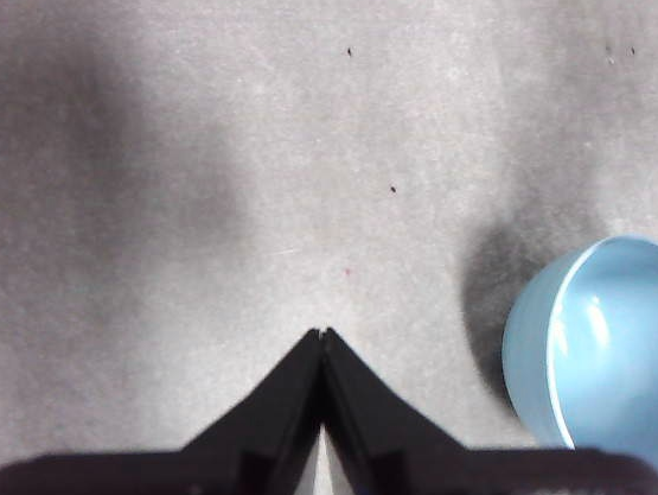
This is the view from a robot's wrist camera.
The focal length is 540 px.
Tell me how far into the scene the spot at (x=312, y=394) sits, measured from the camera. 10.5 cm
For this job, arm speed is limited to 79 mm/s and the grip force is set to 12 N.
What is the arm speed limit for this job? 79 mm/s
What distance is there between the spot at (x=285, y=153) and the bowl at (x=604, y=354)? 22.0 cm
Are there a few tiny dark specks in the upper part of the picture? Yes, there are a few.
So how far away from us is the spot at (x=374, y=148) in this picture? 26.9 cm
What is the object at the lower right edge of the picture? It is a light blue bowl, partly cut off by the edge of the picture.
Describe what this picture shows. A light blue bowl sits at the right on a plain greyish surface, with dark gripper fingers at the bottom of the view.
At what distance from the camera does the bowl at (x=604, y=354) appear? 31.8 cm
